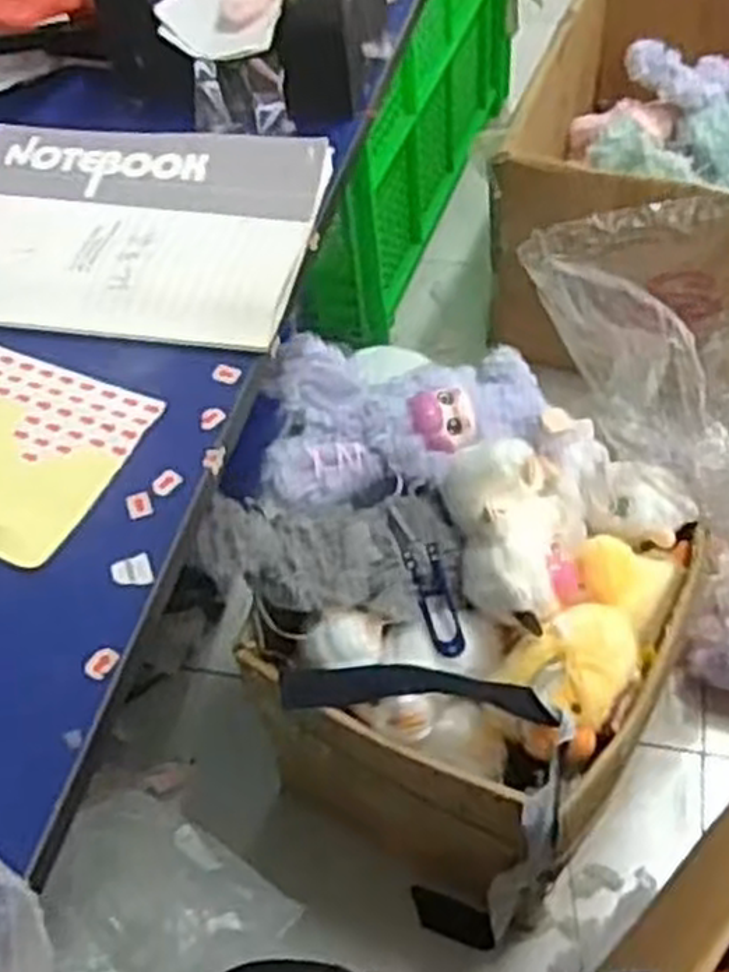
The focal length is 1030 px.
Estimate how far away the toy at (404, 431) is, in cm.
77.9
